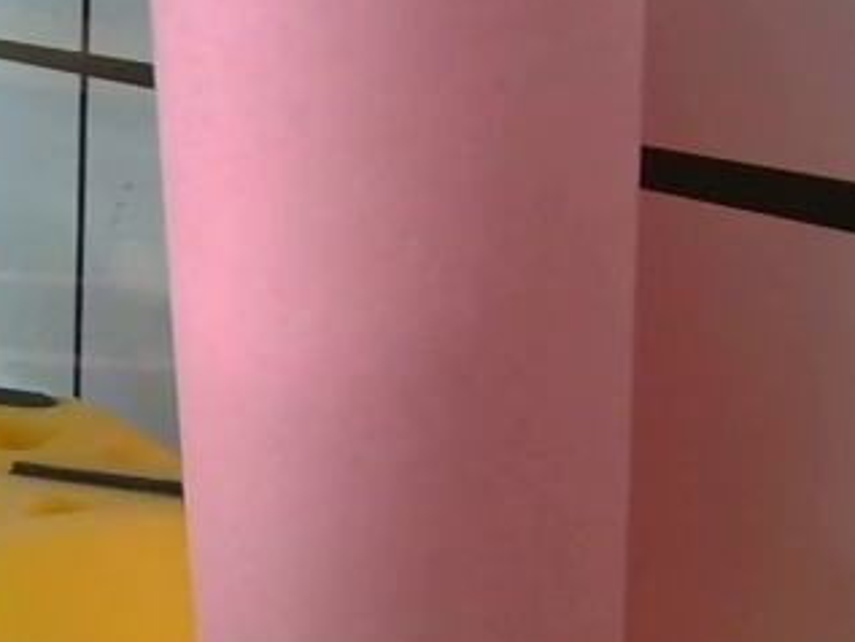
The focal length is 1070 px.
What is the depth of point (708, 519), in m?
0.103
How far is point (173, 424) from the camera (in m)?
0.188
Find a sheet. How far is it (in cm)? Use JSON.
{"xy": [414, 435], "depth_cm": 4.8}
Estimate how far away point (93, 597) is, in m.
0.101
